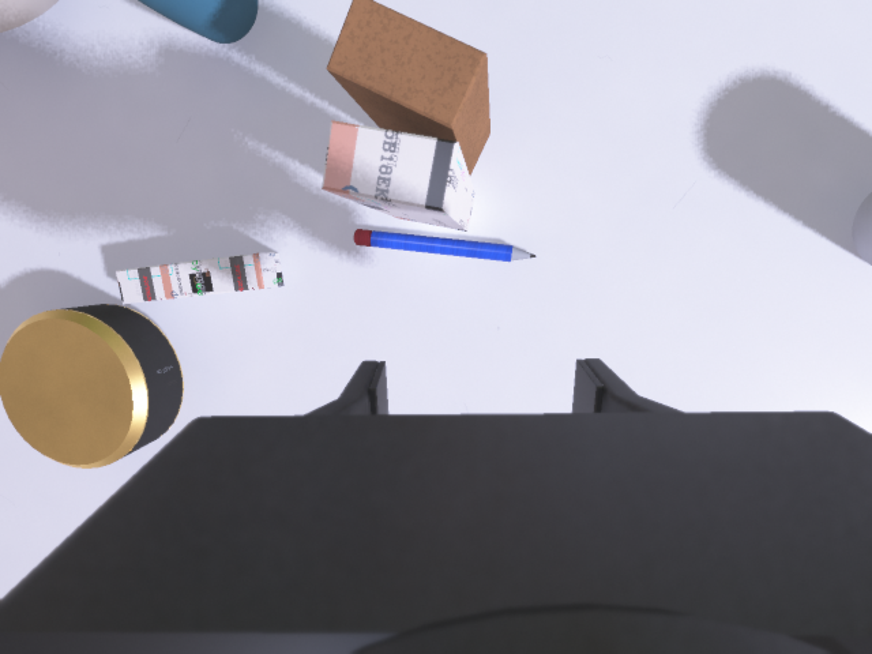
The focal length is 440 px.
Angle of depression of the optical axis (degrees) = 78
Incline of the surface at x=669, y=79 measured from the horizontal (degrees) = 0
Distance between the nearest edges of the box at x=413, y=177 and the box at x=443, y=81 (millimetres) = 7
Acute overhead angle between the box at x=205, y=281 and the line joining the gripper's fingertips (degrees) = 5
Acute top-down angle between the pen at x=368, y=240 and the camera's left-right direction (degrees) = 6
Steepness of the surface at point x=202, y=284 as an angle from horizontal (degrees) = 0
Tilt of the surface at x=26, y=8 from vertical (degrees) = 28
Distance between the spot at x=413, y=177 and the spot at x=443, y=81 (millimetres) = 34
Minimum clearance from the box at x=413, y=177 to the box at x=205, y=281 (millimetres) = 67
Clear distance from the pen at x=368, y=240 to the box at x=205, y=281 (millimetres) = 43
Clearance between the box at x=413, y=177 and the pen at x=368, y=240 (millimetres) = 4
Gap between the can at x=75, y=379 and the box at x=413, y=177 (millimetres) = 145
